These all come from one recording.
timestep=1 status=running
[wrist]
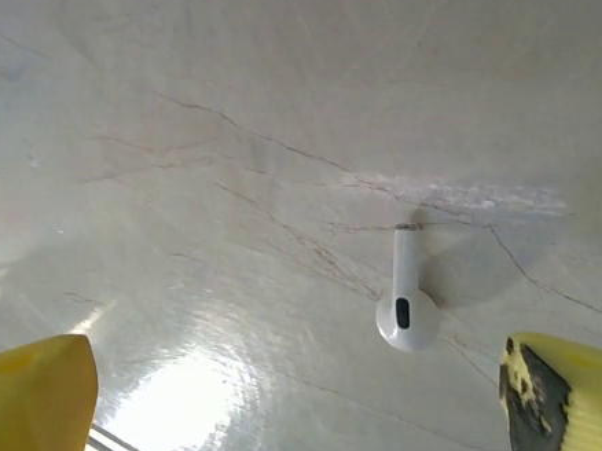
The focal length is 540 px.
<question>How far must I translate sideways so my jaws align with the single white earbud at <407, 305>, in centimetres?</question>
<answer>3 cm right</answer>
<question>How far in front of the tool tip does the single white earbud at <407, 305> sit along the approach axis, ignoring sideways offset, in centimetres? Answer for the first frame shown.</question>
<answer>roughly 3 cm</answer>
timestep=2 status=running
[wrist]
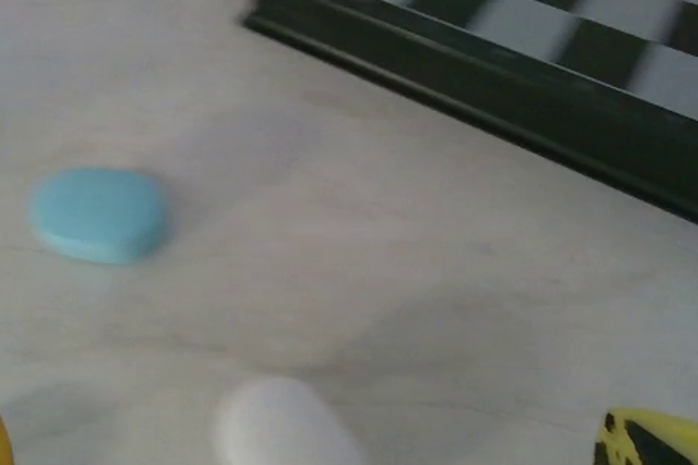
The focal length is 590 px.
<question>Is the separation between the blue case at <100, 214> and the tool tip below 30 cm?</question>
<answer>yes</answer>
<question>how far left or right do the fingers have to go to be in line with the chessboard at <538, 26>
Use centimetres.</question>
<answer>12 cm right</answer>
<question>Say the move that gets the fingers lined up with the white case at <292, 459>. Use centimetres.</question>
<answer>0 cm left, 9 cm down</answer>
